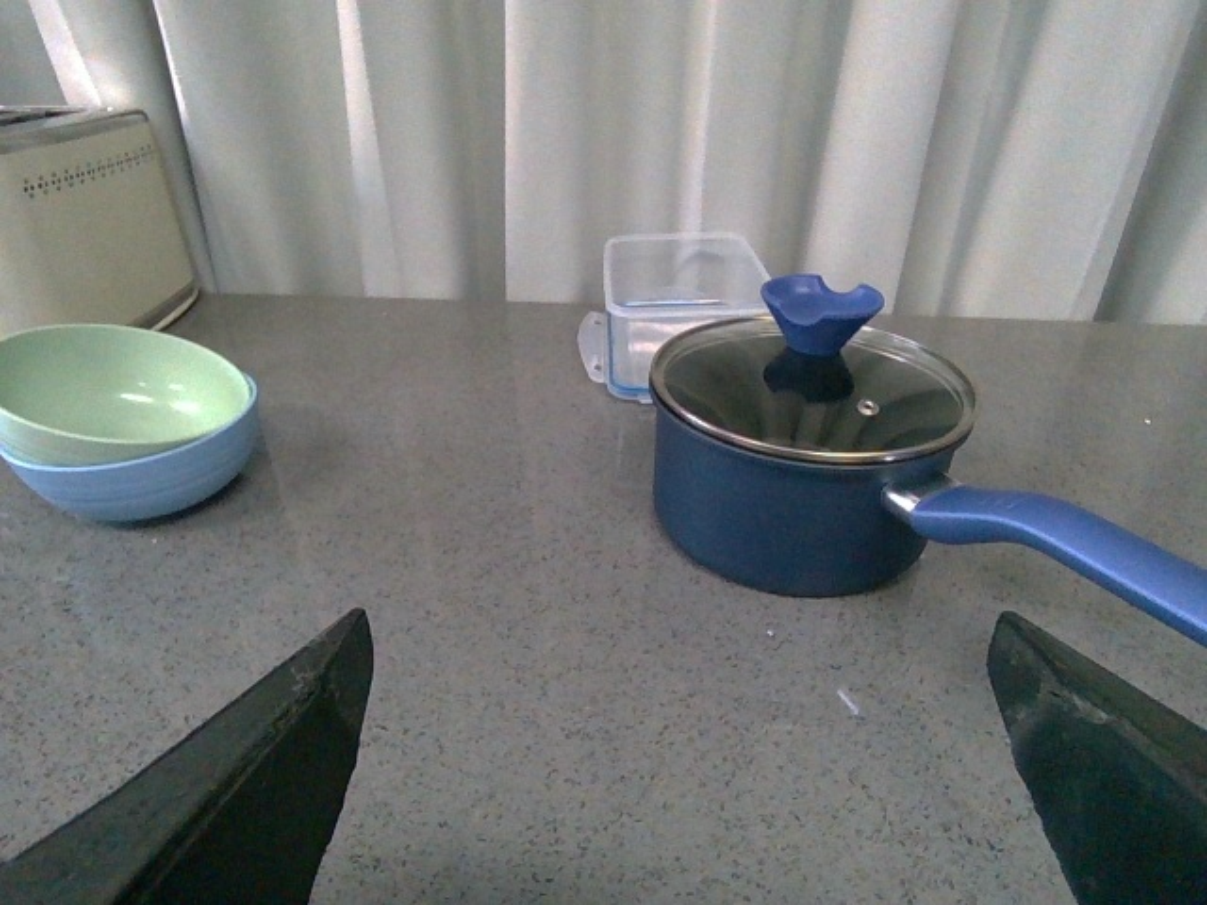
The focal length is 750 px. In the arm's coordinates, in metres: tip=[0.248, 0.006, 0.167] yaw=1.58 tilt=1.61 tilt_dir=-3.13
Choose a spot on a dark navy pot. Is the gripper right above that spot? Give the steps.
Dark navy pot: pixel (802, 462)
Going straight down, the gripper lands: below the picture
Offset right in the picture ≈ 0.078 m
Offset up in the picture ≈ 0.223 m
Picture right, in the arm's axes = (cos(yaw), sin(yaw)) = (cos(1.58), sin(1.58)) = (-0.009, 1.000)
Picture up, in the arm's axes = (-sin(yaw), cos(yaw)) = (-1.000, -0.009)
Move = offset right · picture right + offset up · picture up = 0.078 · (-0.009, 1.000) + 0.223 · (-1.000, -0.009) = (-0.224, 0.076) m
Target = tip + move = (0.248, 0.006) + (-0.224, 0.076) = (0.024, 0.082) m
Length of the move = √((-0.224)² + 0.076²) = 0.237 m
Lined up (within 0.02 m)? 0.237 ≥ 0.02, so no
